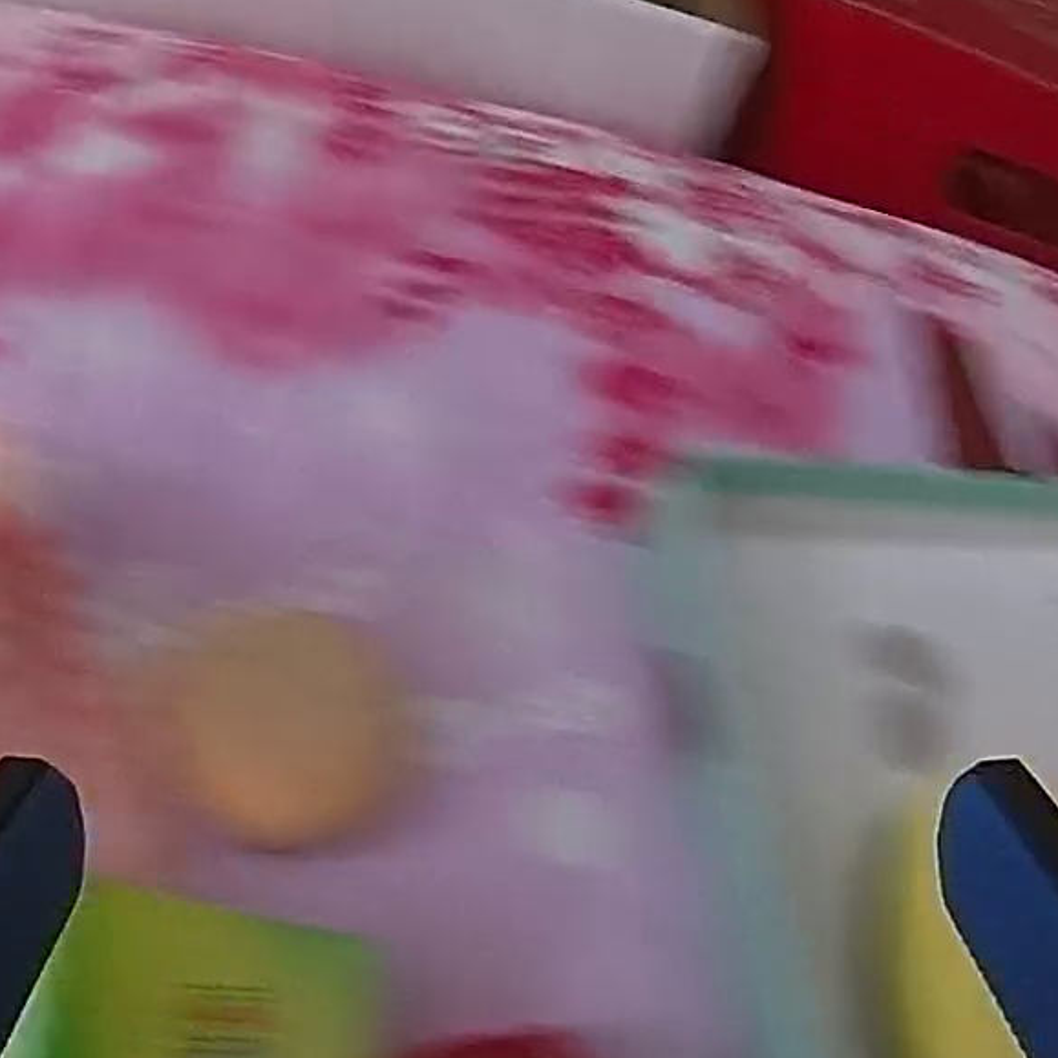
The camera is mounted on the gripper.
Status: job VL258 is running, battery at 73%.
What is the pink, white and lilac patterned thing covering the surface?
A floral tablecloth

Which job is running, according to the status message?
The job that is running is VL258.

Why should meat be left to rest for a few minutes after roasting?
Resting helps the meat keep its juices when it is cut.

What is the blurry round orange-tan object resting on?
The patterned cloth

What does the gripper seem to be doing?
It seems to be moving over a table of assorted objects, though it isn't clear which one it's going for.

gripper aperture needed for the item @ (293, 730)?
2.0 in

